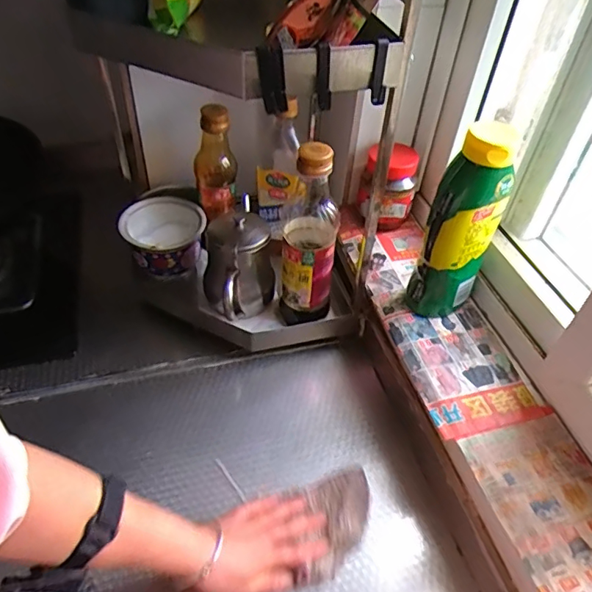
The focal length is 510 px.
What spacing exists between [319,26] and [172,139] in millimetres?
433

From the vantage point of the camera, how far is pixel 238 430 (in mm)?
653

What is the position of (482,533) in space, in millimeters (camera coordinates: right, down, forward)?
(198, 251, 538)

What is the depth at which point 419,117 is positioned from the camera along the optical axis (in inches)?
29.27

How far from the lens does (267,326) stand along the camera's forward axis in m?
0.72

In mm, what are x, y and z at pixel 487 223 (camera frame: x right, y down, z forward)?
(214, -81, 570)

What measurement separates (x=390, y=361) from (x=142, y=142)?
543 mm

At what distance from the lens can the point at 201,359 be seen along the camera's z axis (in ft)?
2.39

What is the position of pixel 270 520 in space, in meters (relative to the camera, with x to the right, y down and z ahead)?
(-0.028, 0.246, 0.558)

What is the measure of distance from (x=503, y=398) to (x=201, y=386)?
0.39 m

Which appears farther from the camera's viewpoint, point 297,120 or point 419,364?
point 297,120

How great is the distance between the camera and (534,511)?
48.5 centimetres

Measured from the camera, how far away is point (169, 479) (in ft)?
1.98

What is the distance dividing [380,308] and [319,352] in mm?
137

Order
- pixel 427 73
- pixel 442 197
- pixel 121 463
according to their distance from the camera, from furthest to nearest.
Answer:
1. pixel 427 73
2. pixel 121 463
3. pixel 442 197

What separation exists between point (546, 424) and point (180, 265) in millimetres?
532

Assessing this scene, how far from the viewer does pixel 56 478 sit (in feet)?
1.29

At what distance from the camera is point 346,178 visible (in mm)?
785

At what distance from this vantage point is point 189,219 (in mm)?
807

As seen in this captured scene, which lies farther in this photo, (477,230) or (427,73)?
(427,73)

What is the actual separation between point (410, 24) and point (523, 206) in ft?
0.95

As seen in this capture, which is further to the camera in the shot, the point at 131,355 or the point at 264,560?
the point at 131,355

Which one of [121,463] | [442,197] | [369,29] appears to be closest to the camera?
[369,29]
